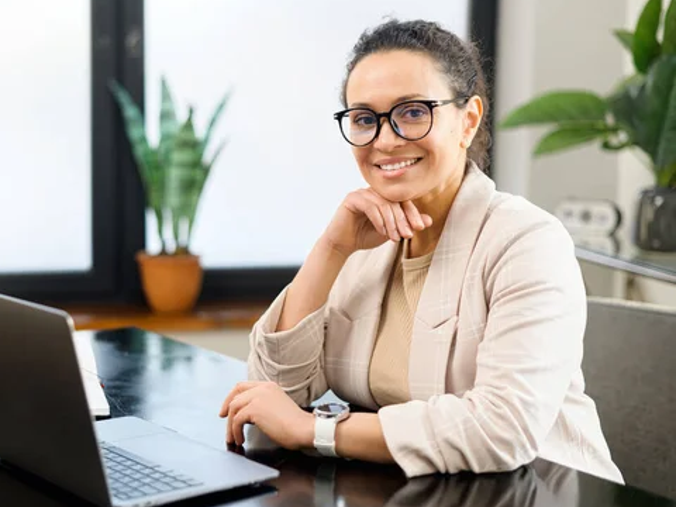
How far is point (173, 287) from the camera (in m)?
3.438
